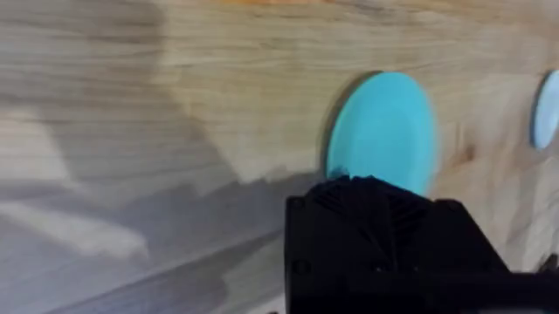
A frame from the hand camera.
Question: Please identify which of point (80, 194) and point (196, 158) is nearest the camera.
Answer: point (80, 194)

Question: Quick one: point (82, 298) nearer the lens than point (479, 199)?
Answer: yes

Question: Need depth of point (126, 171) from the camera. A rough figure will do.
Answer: 130 mm

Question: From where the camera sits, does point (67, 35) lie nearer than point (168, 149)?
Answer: yes

